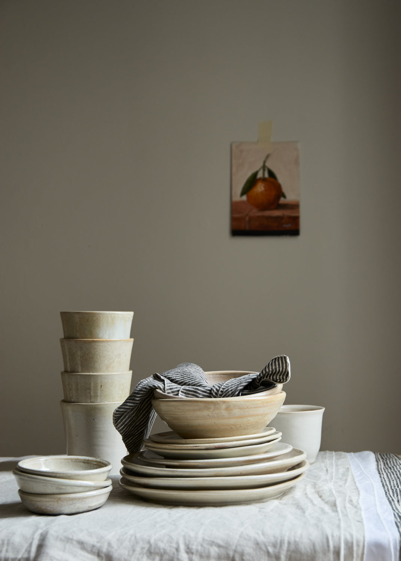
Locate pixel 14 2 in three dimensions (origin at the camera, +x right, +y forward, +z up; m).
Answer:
(-0.76, 2.06, 1.13)

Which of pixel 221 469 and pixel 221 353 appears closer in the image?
pixel 221 469

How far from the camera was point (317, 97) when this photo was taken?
1.96 m

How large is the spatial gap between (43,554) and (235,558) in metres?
0.21

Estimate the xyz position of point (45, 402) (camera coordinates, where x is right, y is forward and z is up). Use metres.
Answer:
(-0.61, 2.00, -0.48)

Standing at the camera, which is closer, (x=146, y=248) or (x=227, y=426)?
(x=227, y=426)

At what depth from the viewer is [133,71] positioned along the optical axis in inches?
79.3

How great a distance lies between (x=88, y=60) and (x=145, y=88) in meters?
0.26

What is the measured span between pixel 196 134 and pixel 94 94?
0.44m

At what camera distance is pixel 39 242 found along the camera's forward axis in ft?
6.66

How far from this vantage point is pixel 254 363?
75.7 inches

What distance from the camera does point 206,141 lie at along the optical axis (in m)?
1.98

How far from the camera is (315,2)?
1967 millimetres

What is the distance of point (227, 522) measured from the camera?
23.5 inches

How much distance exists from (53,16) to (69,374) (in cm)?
170

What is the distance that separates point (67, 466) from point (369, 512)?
0.41m

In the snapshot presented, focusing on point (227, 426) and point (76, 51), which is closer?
point (227, 426)

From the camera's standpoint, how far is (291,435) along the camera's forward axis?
0.88 metres

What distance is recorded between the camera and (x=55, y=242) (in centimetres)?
203

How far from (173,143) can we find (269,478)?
1562mm

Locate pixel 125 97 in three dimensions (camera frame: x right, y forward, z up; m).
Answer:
(-0.30, 2.02, 0.73)
